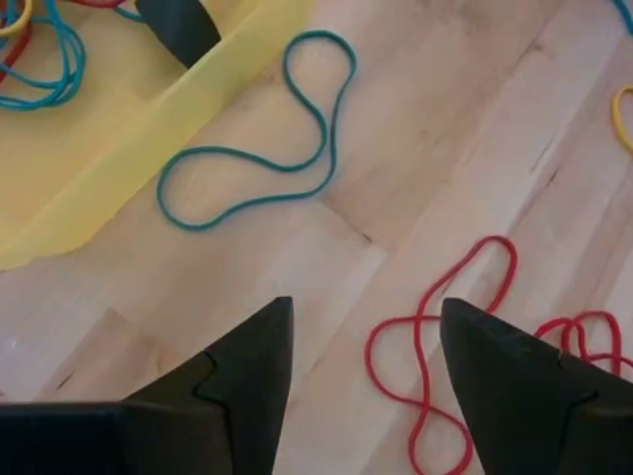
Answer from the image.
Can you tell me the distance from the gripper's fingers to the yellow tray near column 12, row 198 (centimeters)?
15.9 centimeters, roughly.
